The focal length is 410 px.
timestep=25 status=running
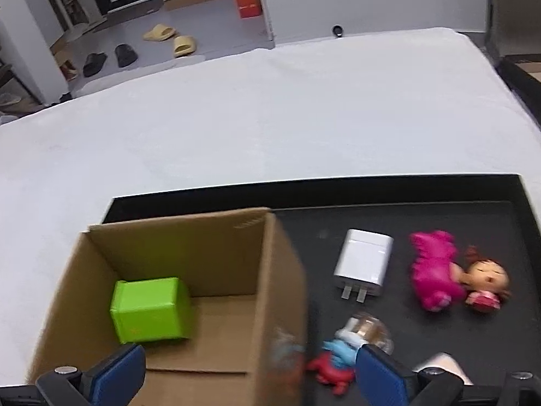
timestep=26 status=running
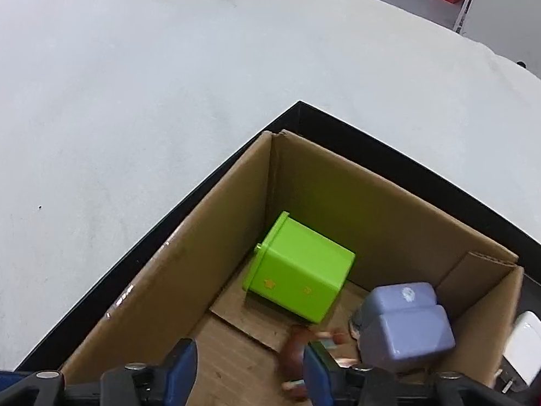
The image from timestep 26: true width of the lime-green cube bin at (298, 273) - 5 cm
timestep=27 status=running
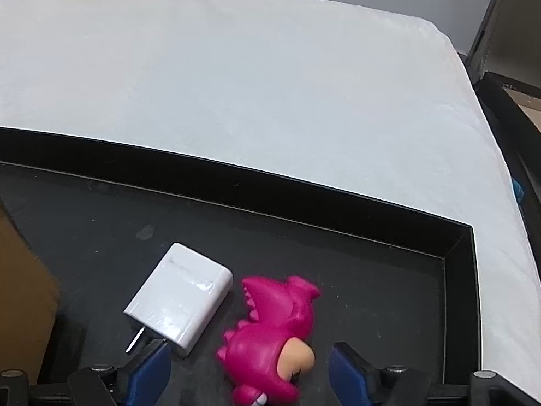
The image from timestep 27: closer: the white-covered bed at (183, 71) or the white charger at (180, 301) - The white charger
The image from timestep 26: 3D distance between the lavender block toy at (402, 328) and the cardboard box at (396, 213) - 6 cm
